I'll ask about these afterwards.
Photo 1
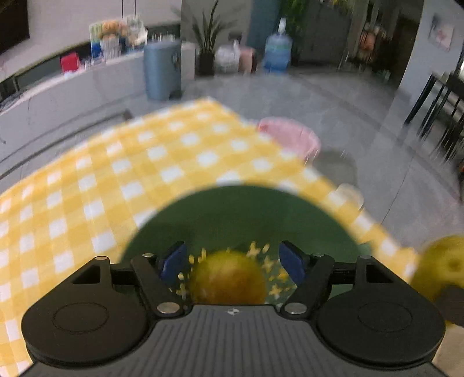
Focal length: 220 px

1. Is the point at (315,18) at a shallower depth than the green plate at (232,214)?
No
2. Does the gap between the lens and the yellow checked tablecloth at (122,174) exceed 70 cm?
No
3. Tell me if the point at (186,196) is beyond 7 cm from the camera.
Yes
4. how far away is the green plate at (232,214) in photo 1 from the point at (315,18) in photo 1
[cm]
~270.3 cm
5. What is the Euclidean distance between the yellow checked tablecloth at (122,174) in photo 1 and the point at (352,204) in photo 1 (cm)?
~34.1 cm
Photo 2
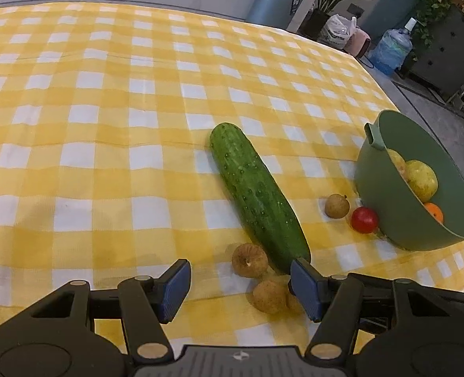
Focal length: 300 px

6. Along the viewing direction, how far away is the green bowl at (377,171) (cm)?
~28.1 cm
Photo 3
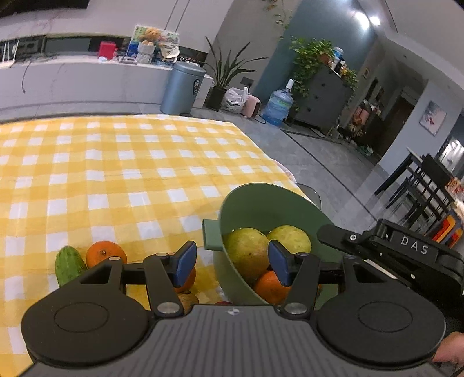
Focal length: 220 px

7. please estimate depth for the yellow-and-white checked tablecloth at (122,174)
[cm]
~30.6 cm
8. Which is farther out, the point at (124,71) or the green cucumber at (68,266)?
The point at (124,71)
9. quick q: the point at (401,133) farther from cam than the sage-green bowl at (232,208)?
Yes
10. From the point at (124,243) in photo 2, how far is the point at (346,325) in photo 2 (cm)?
~17.3 cm
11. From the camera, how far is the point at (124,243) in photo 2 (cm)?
~20.3 cm
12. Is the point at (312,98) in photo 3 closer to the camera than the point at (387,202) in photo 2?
No
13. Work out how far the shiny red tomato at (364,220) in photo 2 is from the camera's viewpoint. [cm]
~28.8 cm
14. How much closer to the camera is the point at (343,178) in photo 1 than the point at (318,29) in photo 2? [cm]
127.6 cm
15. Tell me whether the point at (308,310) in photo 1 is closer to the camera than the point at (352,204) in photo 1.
Yes
